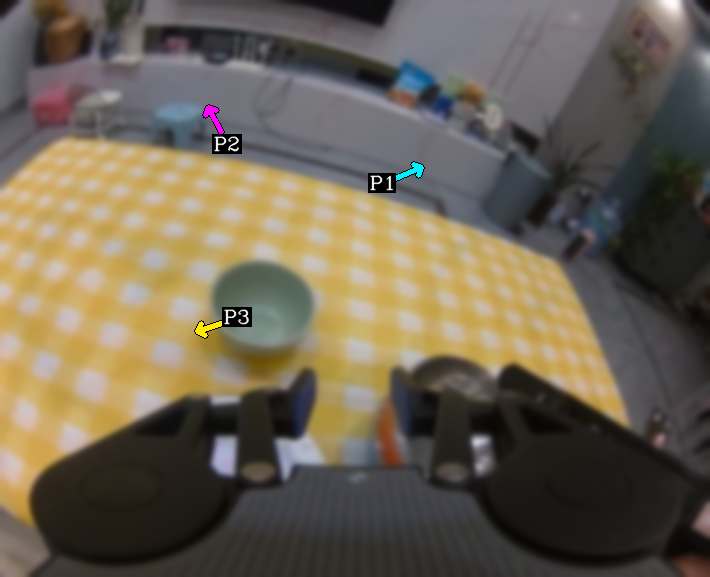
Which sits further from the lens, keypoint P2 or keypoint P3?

Keypoint P2.

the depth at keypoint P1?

1.58 meters.

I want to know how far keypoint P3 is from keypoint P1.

1.55 meters.

